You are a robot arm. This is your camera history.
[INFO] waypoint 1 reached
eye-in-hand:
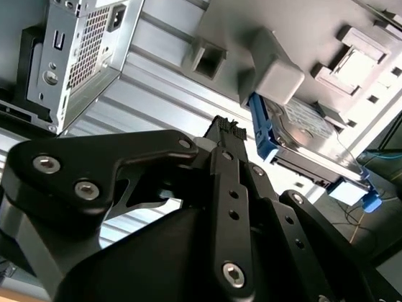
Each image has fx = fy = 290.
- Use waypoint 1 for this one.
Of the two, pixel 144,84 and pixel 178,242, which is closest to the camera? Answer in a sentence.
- Of pixel 144,84 and pixel 178,242, the shallower in depth is pixel 178,242.
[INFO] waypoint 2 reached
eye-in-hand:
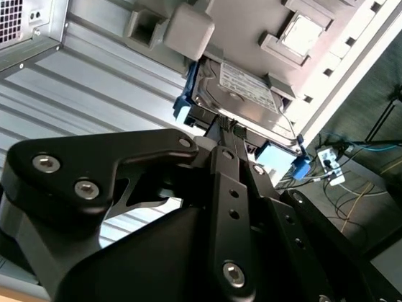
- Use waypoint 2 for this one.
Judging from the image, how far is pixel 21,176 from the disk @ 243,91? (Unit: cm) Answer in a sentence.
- A string stretched from pixel 21,176 to the disk @ 243,91 would measure 22.3 cm.
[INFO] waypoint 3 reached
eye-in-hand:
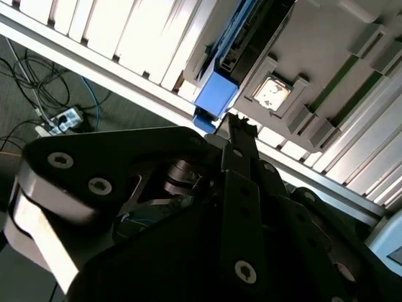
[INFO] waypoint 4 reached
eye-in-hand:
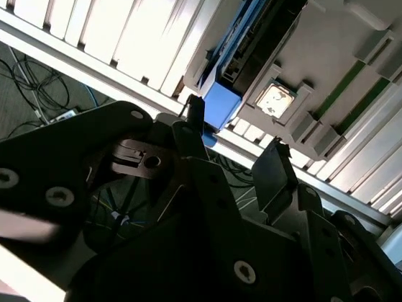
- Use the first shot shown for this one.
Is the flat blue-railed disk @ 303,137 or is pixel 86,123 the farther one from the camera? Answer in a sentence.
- For the flat blue-railed disk @ 303,137 versus pixel 86,123, the deeper object is pixel 86,123.
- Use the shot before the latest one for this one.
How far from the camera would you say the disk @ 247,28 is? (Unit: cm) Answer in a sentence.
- The distance between the lens and the disk @ 247,28 is 17.6 cm.
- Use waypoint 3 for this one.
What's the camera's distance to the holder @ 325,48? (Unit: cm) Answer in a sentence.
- The holder @ 325,48 appears at a camera distance of 31.6 cm.
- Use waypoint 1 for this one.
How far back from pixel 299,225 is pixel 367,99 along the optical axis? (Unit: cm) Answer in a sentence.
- Relative to the camera, pixel 367,99 is deeper than pixel 299,225 by 26.3 cm.
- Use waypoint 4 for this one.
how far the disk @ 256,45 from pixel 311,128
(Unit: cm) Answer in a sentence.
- The straight-line distance between the disk @ 256,45 and pixel 311,128 is 19.3 cm.
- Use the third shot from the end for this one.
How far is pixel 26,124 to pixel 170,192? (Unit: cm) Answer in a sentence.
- The 3D distance between pixel 26,124 and pixel 170,192 comes to 38.7 cm.
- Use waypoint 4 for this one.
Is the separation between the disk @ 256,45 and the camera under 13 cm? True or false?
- false
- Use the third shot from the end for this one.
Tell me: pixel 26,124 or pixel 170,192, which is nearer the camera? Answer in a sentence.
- In the comparison between pixel 26,124 and pixel 170,192, the closer to the camera is pixel 170,192.
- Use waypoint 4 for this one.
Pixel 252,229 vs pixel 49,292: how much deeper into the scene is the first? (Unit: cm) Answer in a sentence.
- Seen from the camera, pixel 252,229 lies further off than pixel 49,292 by about 2.4 cm.
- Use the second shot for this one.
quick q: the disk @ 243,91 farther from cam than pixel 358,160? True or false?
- false
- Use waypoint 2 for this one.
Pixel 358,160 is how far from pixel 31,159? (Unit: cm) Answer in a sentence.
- The real-world distance between pixel 31,159 and pixel 358,160 is approximately 147.1 cm.
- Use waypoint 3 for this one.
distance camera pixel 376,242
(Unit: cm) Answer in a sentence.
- The camera is separated from pixel 376,242 by 41.7 cm.
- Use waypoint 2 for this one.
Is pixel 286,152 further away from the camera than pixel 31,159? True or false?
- true
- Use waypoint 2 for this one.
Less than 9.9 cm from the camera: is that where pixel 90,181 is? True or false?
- true
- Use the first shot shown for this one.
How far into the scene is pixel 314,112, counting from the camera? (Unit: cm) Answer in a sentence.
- The estimated depth of pixel 314,112 from the camera is 33.4 cm.
